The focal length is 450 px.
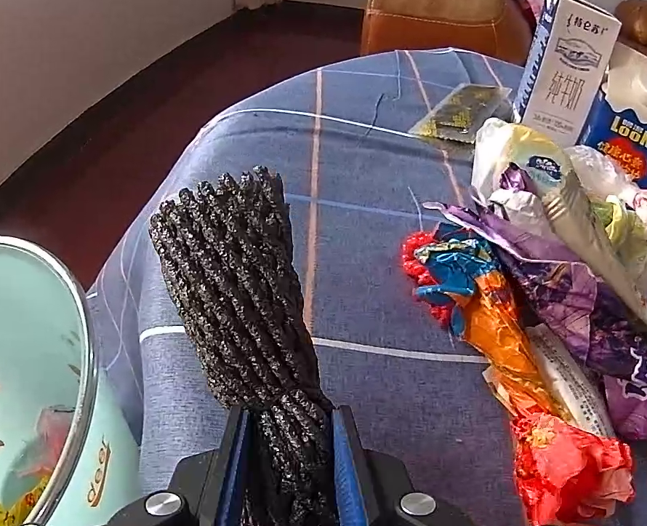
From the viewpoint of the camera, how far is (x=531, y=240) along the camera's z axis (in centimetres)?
16.3

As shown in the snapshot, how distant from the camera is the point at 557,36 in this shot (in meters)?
0.269

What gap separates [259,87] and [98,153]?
724mm

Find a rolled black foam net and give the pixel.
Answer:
(238,297)

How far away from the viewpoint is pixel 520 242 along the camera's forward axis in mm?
165

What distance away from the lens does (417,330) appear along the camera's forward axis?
0.198 metres

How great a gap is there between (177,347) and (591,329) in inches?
6.65

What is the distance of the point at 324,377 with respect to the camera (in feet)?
0.560

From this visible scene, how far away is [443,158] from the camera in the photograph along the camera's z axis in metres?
0.301

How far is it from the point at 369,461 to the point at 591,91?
0.335 metres

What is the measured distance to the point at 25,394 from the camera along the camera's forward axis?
31.3 cm

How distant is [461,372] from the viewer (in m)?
0.187

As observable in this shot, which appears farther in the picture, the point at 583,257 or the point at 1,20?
the point at 1,20

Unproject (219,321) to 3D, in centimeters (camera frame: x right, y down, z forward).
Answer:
(-3.0, 1.6, 12.5)

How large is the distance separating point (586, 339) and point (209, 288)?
0.144 meters

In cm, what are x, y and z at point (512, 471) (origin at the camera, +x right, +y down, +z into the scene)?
(7.8, 8.1, 15.5)

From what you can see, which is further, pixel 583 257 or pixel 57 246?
pixel 57 246
